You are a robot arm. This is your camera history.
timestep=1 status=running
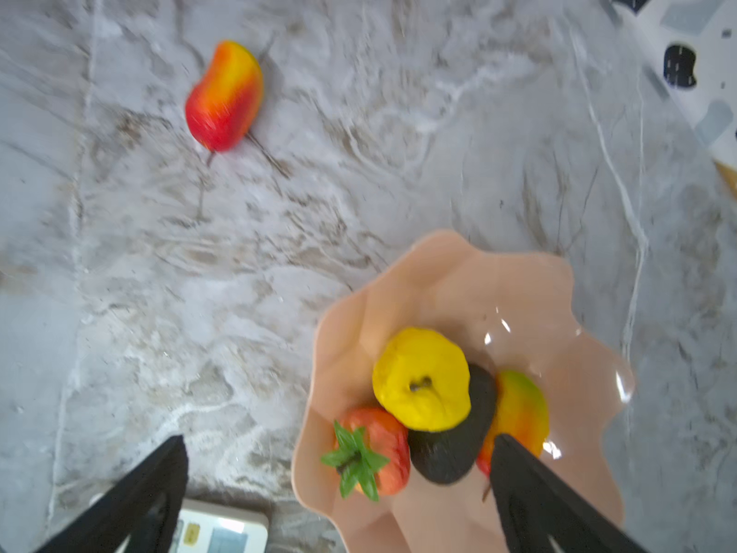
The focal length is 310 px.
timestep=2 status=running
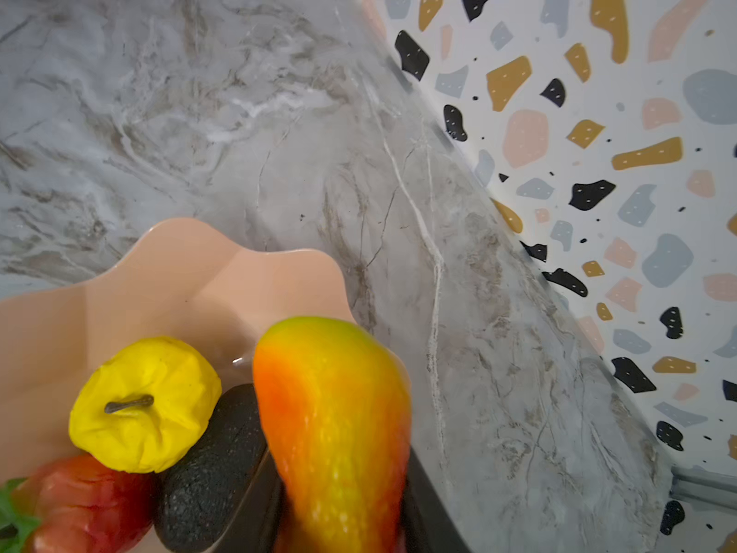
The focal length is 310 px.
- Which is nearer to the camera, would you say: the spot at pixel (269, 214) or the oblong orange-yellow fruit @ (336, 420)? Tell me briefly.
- Should be the oblong orange-yellow fruit @ (336, 420).
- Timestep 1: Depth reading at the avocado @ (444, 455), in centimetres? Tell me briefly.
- 23.1 centimeters.
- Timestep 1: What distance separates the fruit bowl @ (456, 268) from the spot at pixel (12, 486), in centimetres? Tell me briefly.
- About 37.0 centimeters apart.
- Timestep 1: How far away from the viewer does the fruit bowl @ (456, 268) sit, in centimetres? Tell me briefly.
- Looks like 24.9 centimeters.
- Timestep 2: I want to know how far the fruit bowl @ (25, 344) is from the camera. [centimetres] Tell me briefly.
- 14.1 centimeters, roughly.
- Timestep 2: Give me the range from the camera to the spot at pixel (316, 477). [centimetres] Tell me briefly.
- 6.6 centimeters, roughly.
